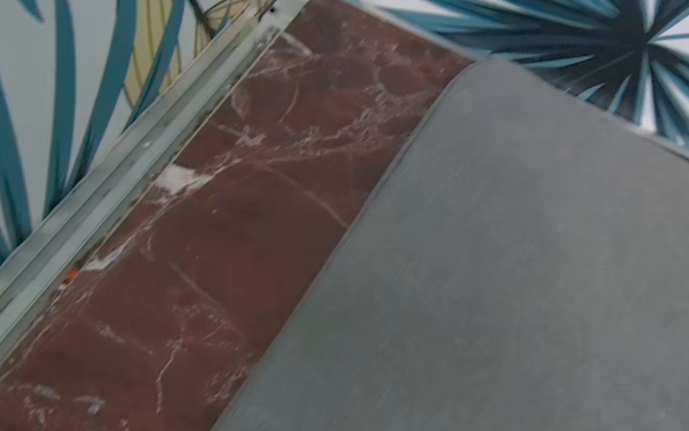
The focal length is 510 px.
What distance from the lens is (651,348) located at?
25.6cm

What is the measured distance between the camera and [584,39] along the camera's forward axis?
0.399 metres

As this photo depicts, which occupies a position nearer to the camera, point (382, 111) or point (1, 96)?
point (1, 96)

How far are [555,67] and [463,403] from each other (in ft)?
0.984

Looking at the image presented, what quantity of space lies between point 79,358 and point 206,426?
2.86 inches

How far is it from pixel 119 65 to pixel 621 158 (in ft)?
1.147

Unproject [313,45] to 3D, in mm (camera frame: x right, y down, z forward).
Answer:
(-22, -124, 408)

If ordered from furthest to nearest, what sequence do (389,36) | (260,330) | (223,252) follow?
(389,36), (223,252), (260,330)

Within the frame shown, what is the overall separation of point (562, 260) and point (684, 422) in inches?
3.79

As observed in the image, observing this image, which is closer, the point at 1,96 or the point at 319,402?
the point at 319,402

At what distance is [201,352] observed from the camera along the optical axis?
0.281m

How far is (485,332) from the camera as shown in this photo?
26.1 centimetres

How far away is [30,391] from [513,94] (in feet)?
1.069

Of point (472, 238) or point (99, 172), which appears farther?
point (99, 172)

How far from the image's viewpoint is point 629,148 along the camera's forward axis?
0.334 meters

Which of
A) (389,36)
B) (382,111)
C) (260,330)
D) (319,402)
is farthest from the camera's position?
(389,36)

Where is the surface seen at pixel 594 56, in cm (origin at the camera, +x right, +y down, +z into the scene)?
(20.5, -12.1, 40.3)

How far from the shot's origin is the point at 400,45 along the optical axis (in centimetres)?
41.8

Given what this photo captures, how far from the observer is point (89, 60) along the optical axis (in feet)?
1.146

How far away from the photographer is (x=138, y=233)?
31.2cm

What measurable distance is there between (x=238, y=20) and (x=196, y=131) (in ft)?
0.524

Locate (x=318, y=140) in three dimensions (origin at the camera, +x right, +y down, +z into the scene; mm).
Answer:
(-16, -48, 359)

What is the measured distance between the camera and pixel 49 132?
343 millimetres
